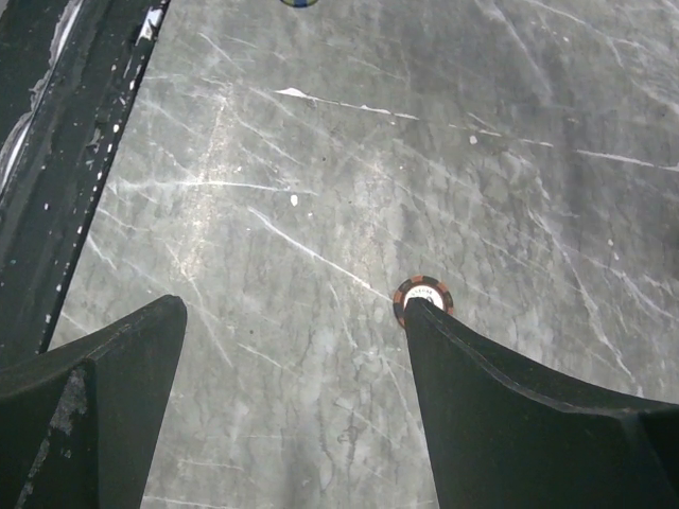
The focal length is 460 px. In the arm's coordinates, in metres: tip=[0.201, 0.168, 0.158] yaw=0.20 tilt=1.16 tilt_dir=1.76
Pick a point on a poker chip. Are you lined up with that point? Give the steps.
Poker chip: pixel (420, 286)
Where the gripper would land if lowered vertically: (292, 348)
Offset right in the picture ~ 0.085 m
Offset up in the picture ~ 0.041 m
Picture right, in the arm's axes = (cos(yaw), sin(yaw)) = (cos(0.20), sin(0.20)) = (0.980, 0.199)
Picture up, in the arm's axes = (-sin(yaw), cos(yaw)) = (-0.199, 0.980)
Move = offset right * picture right + offset up * picture up = 0.085 * (0.980, 0.199) + 0.041 * (-0.199, 0.980) = (0.075, 0.057) m
New position = tip + move = (0.201, 0.168) + (0.075, 0.057) = (0.276, 0.225) m
Length of the move = sqrt(0.075**2 + 0.057**2) = 0.094 m
Lined up (within 0.02 m)? 0.094 >= 0.02, so no
